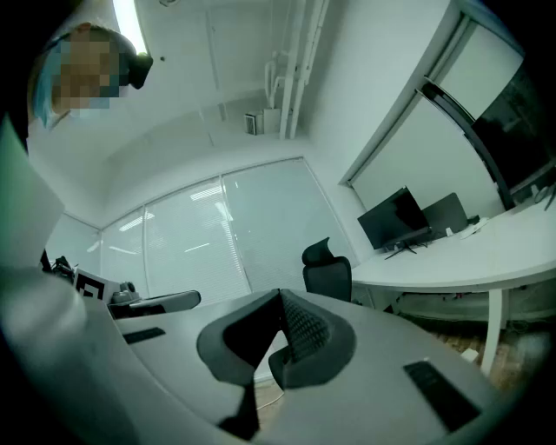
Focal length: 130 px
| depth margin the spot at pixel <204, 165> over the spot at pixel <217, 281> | 0.49 m. |
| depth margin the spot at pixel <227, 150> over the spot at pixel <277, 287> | 0.57 m. |
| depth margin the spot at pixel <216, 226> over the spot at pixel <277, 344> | 0.37 m. |
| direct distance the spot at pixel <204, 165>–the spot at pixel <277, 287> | 1.87 m. |
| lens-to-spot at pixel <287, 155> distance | 1.85 m. |
